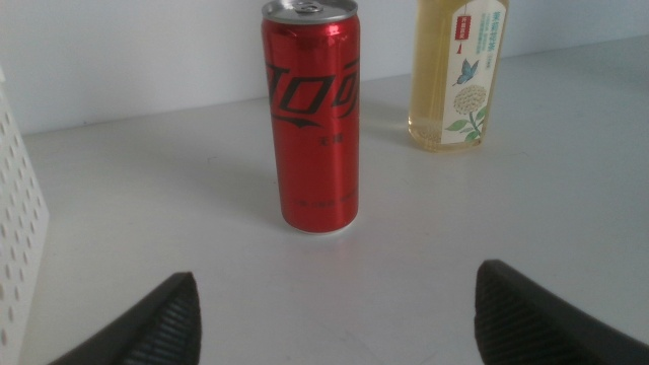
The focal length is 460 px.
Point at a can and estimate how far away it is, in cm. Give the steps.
Position in the image: (311, 112)
Edges: (271, 116), (358, 116)
Span in the image = 358 - 271 = 87 px
Actual span: about 5.3 cm
Distance = focal length * actual span / span in the image = 460 * 5.3 / 87 = 28.0 cm
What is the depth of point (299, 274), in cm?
29.4
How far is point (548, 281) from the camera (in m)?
0.281
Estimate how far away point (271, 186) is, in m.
0.382
